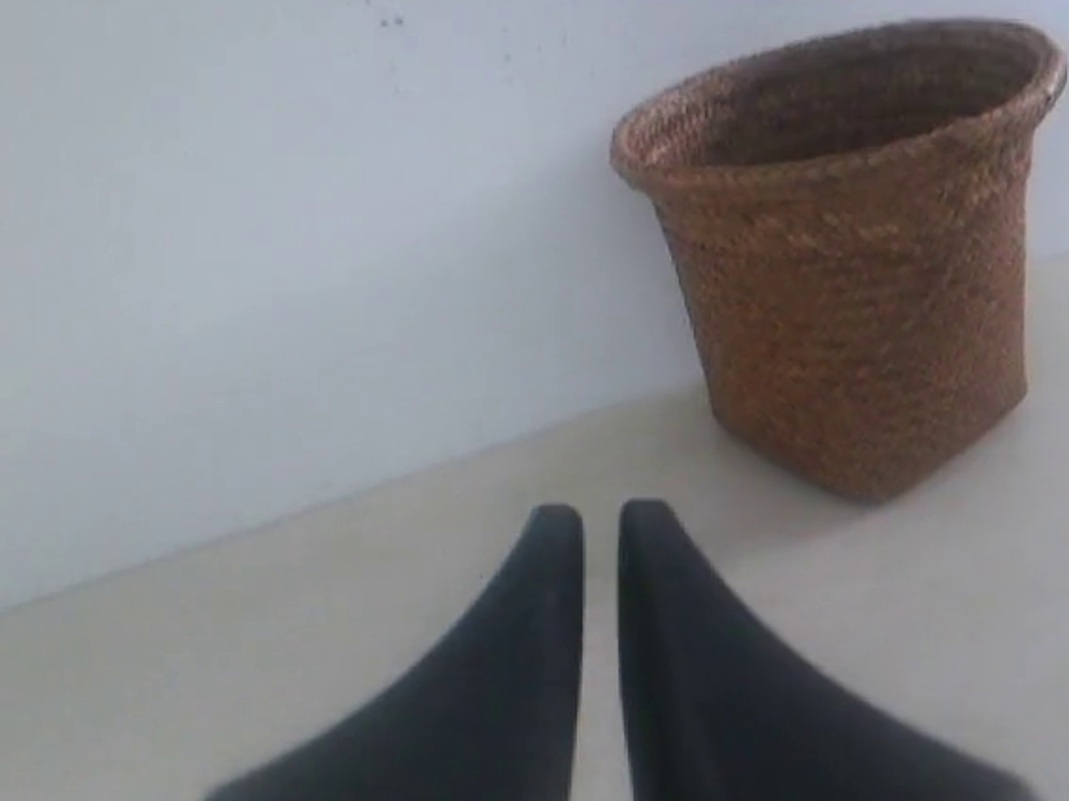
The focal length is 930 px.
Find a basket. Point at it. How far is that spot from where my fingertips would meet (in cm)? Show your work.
Where the fingertips would meet: at (612, 603), depth: about 12.0 cm
Basket: at (849, 257), depth: about 48.5 cm
Forward = object depth - fingertip depth = 48.5 - 12.0 = 36.5 cm
Right of the fingertips: about 12.9 cm
Down from the fingertips: about -8.3 cm
Total distance = sqrt(forward^2 + right^2 + down^2) = sqrt(36.5^2 + 12.9^2 + (-8.3)^2) = 39.6 cm
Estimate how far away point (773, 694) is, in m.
0.066
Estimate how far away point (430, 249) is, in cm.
65.7
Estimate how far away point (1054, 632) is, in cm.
46.3
